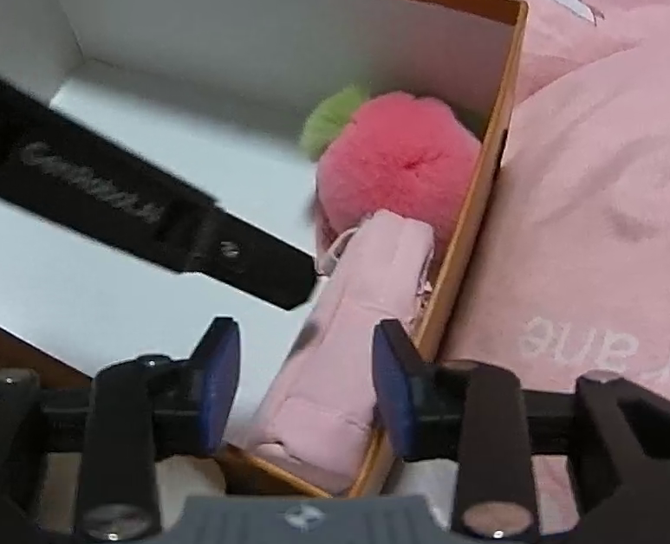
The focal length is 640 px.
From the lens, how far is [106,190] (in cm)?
12.3

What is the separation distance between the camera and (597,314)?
0.23 metres

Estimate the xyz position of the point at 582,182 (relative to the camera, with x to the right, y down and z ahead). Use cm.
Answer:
(11.2, -3.8, 27.7)

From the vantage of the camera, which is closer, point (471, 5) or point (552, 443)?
point (552, 443)

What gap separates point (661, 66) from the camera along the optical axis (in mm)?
315

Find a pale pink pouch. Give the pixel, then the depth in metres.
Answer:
[367,281], 0.236 metres

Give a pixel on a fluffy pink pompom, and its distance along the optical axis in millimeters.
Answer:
(400, 161), 288 millimeters

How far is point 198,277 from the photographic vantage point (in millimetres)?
338

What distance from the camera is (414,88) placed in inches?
12.66

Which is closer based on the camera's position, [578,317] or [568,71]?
[578,317]

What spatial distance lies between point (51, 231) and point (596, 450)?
1.137 ft

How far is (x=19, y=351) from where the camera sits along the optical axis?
207 mm

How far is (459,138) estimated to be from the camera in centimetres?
29.6

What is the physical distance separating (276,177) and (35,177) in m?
0.26

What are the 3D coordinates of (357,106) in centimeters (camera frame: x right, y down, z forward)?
(1.1, -8.1, 31.4)

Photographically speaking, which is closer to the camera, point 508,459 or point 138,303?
point 508,459

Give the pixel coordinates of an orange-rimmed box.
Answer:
[503, 81]

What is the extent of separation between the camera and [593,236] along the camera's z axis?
25.3cm

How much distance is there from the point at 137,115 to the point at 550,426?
1.190 feet
